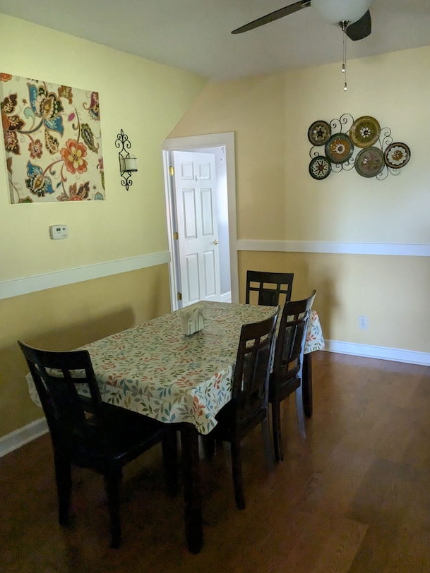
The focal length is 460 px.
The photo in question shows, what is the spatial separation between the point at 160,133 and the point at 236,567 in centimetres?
317

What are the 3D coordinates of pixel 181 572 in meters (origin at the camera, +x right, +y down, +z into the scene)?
(-0.13, 1.14, 1.81)

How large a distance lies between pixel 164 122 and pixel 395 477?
311 centimetres

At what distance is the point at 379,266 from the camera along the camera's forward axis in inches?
153

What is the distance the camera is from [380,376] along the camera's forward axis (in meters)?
3.62

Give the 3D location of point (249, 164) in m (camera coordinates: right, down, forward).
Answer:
(0.33, -1.18, 4.41)

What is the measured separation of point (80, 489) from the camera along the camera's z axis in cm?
238

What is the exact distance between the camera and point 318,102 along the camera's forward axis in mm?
3956

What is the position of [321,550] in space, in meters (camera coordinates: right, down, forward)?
(0.44, 1.10, 1.89)

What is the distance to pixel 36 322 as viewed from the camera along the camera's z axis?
2884 millimetres

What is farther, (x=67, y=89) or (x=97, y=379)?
(x=67, y=89)

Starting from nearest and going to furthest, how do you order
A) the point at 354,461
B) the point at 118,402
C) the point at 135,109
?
the point at 118,402 → the point at 354,461 → the point at 135,109

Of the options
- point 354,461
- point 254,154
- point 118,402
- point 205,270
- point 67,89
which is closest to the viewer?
point 118,402

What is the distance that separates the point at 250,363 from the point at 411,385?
6.15 feet

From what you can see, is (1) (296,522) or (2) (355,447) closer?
(1) (296,522)

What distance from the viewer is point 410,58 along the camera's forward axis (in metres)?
3.51

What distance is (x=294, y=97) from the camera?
407 cm

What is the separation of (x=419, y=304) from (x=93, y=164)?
2790 mm

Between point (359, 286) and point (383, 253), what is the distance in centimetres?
36

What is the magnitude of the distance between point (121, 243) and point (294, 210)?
168 cm

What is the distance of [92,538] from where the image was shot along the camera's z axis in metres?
2.02

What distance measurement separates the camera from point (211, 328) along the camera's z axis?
261 centimetres

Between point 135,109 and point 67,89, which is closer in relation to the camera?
point 67,89
